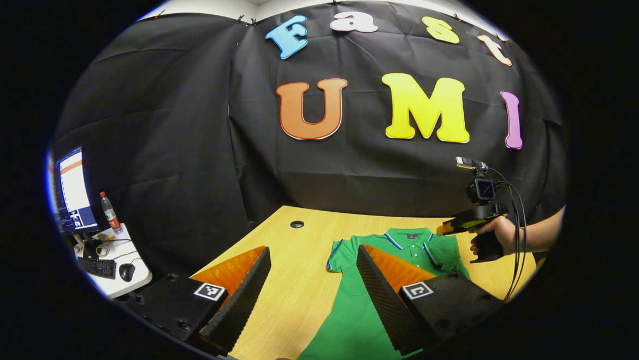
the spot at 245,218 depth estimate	80.7 centimeters.
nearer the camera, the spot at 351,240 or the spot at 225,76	The spot at 351,240.
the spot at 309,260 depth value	42.2 centimeters.
